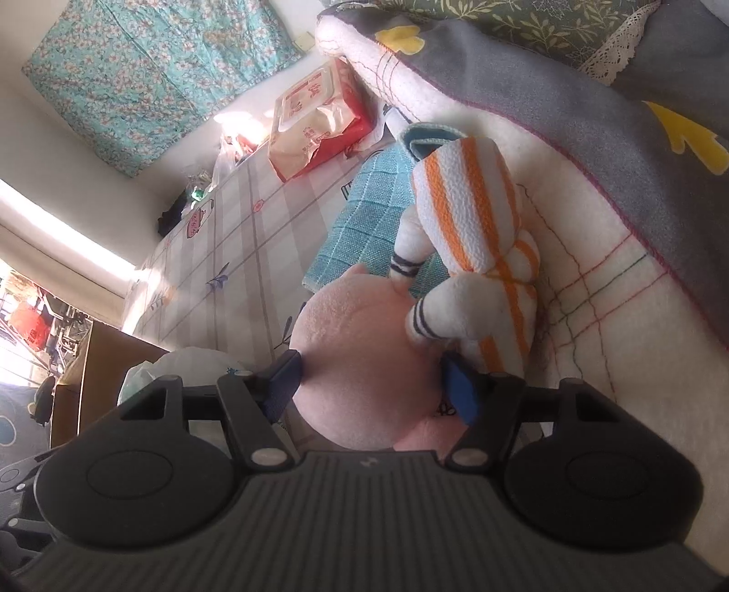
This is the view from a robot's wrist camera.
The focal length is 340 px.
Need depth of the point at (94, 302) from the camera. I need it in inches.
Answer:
54.4
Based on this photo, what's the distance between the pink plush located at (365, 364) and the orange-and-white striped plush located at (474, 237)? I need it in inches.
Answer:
2.6
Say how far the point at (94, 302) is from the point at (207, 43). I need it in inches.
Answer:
57.1
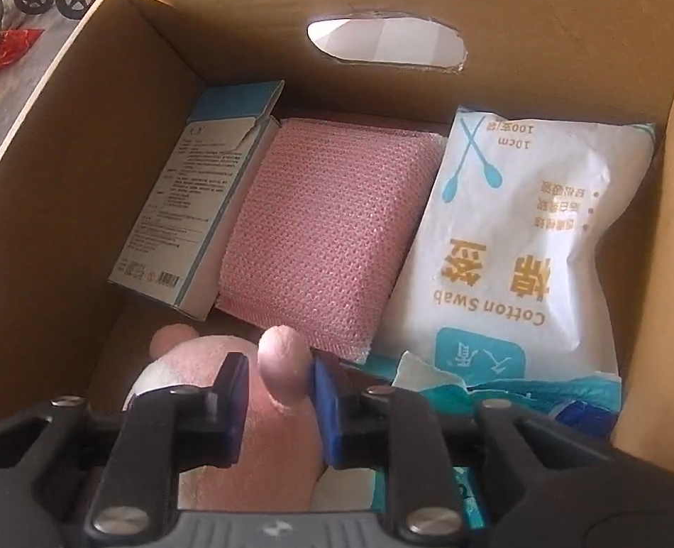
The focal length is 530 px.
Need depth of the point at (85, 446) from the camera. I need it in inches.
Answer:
3.1
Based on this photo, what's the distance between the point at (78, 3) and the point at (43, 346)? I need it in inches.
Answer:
62.8
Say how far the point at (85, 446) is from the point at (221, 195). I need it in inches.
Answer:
7.8
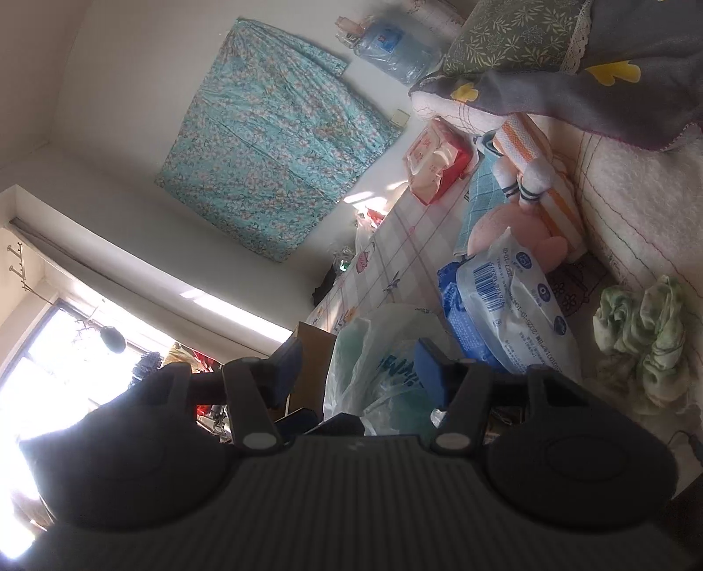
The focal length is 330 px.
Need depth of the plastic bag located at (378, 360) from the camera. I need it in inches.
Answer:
12.6
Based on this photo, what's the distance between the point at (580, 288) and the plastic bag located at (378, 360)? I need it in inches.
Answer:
8.0
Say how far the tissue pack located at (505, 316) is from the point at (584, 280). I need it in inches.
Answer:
3.8
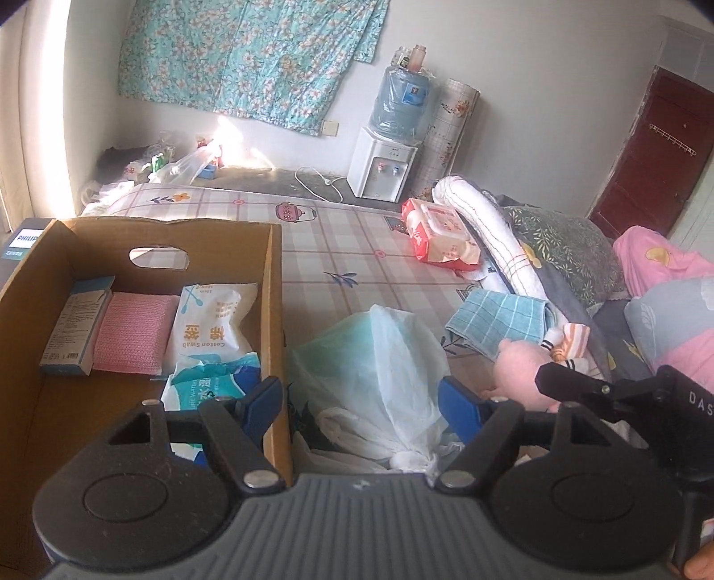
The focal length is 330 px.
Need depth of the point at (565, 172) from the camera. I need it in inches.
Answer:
84.1
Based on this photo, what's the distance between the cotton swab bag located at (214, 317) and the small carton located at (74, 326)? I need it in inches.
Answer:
7.0
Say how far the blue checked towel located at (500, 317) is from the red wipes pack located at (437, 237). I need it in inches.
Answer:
6.7
